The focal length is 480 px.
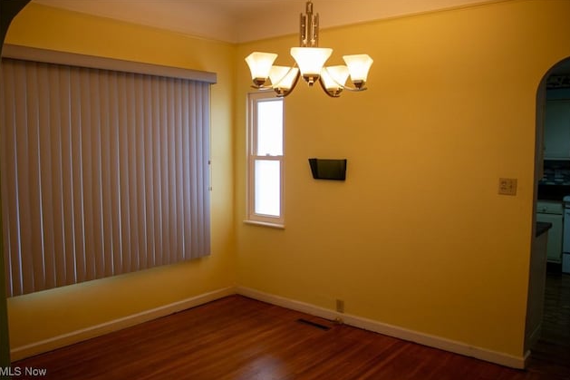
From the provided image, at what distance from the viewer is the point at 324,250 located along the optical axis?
13.9 feet

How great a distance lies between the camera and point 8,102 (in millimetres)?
3214

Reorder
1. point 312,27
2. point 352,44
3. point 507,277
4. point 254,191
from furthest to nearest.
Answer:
point 254,191 > point 352,44 > point 507,277 > point 312,27

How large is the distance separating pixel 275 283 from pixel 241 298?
435 mm

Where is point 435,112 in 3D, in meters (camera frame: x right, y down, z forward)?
(1.12, -0.57, 3.52)

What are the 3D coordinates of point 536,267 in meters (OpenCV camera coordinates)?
(1.87, 0.57, 3.52)

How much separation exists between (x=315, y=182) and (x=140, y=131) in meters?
1.57

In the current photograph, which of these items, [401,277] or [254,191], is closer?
[401,277]

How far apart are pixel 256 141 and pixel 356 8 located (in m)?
1.61

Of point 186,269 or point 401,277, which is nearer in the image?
point 401,277

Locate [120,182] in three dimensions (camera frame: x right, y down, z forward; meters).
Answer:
(-1.34, -0.06, 3.87)

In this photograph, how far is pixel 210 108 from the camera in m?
4.61

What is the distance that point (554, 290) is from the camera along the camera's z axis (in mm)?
5176

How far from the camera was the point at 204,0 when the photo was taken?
415 cm

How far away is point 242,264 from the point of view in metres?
4.93

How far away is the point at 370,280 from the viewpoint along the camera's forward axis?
3964mm

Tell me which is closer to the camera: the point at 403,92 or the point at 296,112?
the point at 403,92

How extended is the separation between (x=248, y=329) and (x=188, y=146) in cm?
172

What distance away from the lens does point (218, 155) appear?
473cm

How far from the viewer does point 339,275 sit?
416 centimetres

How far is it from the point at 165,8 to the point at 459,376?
3674 mm

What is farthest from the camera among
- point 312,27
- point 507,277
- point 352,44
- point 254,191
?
point 254,191

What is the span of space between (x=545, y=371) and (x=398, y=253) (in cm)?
127
